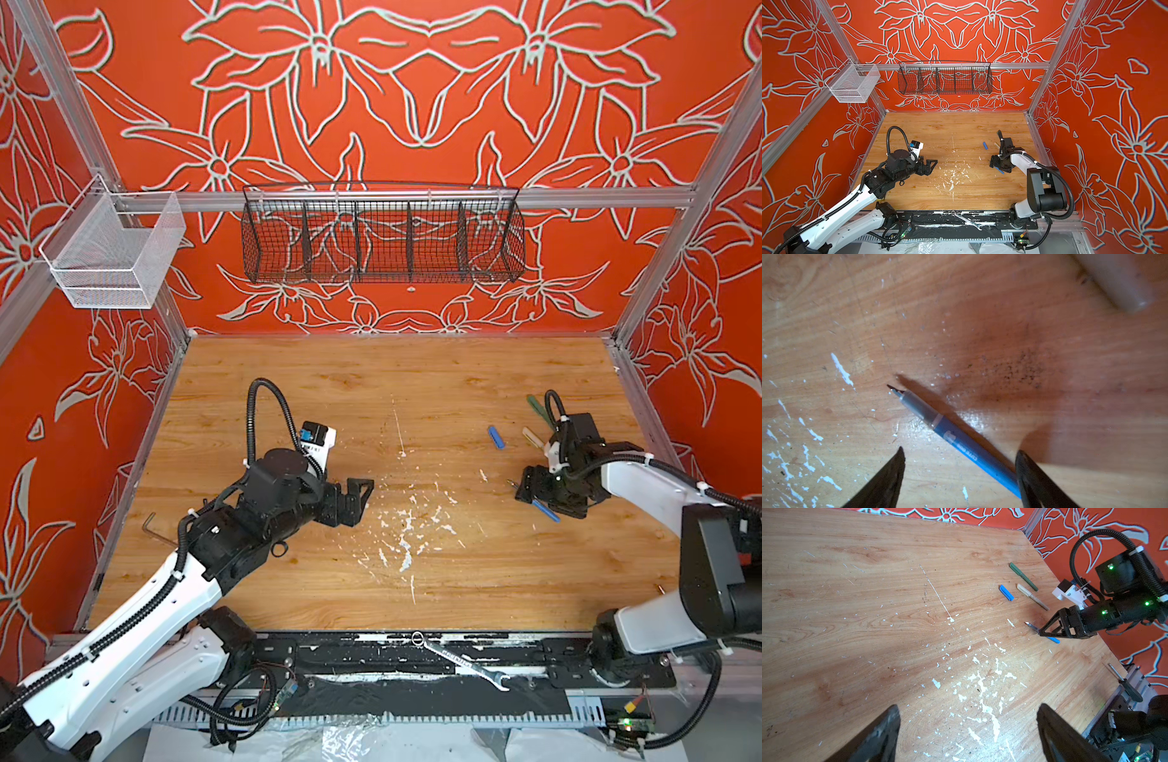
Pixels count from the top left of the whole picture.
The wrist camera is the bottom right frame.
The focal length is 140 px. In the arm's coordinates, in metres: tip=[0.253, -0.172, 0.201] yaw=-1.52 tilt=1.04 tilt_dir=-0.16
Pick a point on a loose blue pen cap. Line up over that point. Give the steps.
Loose blue pen cap: pixel (1006, 592)
Going straight down, the gripper lands at: (930, 718)
Offset right in the image: about 0.192 m
Offset up in the image: about 0.316 m
Image right, in the arm's axes = (cos(yaw), sin(yaw)) = (cos(-1.52), sin(-1.52)) = (0.051, -0.999)
Image up, in the arm's axes = (-sin(yaw), cos(yaw)) = (0.999, 0.051)
Move = offset right * image right + offset up * image up = 0.192 * (0.051, -0.999) + 0.316 * (0.999, 0.051) = (0.325, -0.176) m
Target = tip + move = (0.253, -0.172) + (0.325, -0.176) = (0.578, -0.348) m
Length of the move = sqrt(0.325^2 + (-0.176)^2) = 0.370 m
Lined up already (within 0.02 m)? 0.370 >= 0.02, so no
